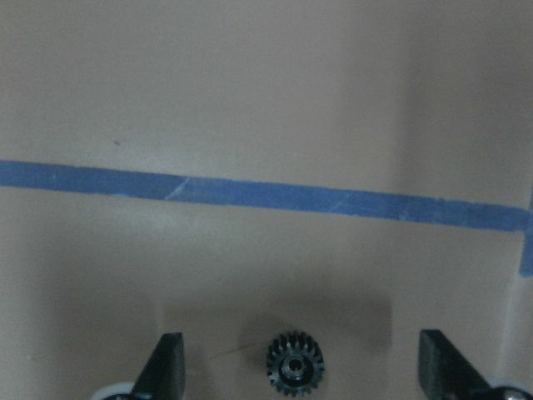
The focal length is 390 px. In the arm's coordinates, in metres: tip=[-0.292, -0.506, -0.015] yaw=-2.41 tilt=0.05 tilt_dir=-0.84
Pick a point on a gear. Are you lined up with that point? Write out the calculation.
Gear: pixel (296, 367)
Spot straight below the gripper: (298, 340)
Error right in the image ≈ -0.002 m
Error up in the image ≈ -0.007 m
Image right, in the arm's axes = (cos(yaw), sin(yaw)) = (cos(-2.41), sin(-2.41)) = (-0.744, -0.668)
Image up, in the arm's axes = (-sin(yaw), cos(yaw)) = (0.668, -0.744)
Move = error right · image right + error up · image up = -0.002 · (-0.744, -0.668) + (-0.007) · (0.668, -0.744) = (-0.003, 0.007) m
Goal = tip + move = (-0.292, -0.506) + (-0.003, 0.007) = (-0.295, -0.499) m
Distance to move = √((-0.003)² + 0.007²) = 0.008 m
Lined up (within 0.02 m)? 0.008 < 0.02, so yes
